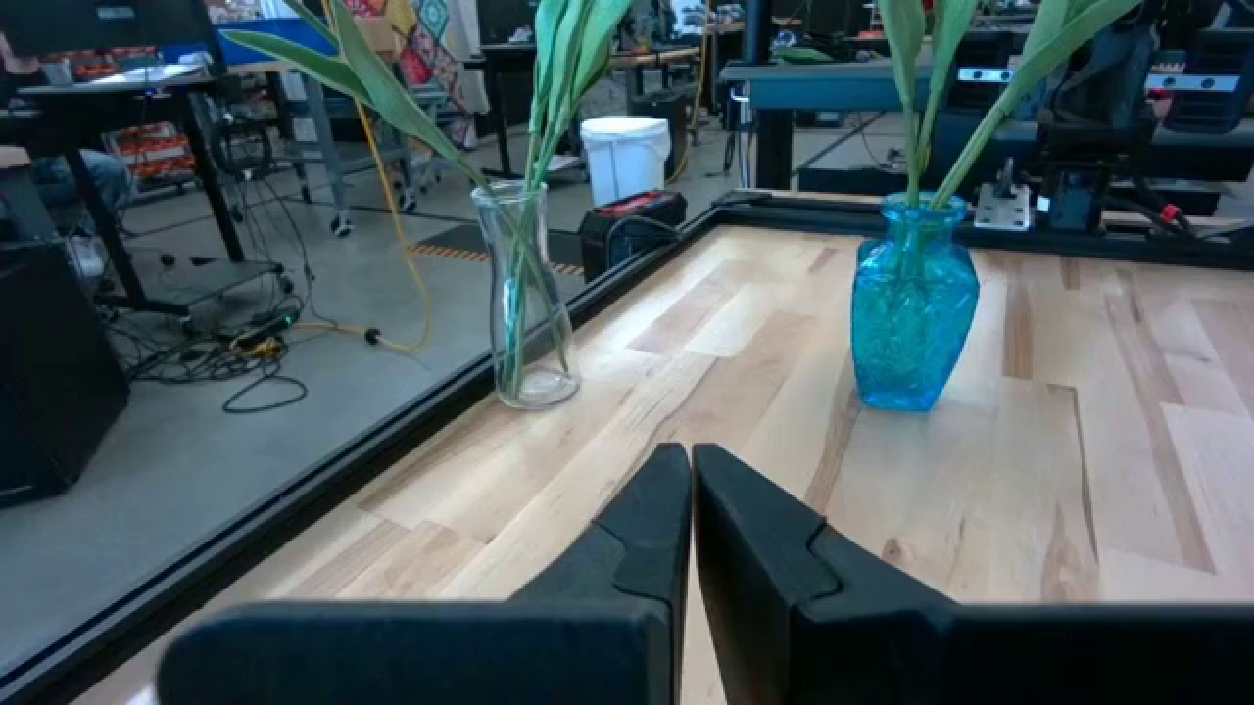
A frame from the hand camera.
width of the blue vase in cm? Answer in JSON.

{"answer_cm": 6.7}

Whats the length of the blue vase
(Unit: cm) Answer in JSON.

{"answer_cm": 12.8}

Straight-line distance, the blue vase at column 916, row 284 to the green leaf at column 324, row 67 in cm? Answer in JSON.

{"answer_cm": 32.2}

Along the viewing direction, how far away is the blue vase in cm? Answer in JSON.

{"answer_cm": 35.8}

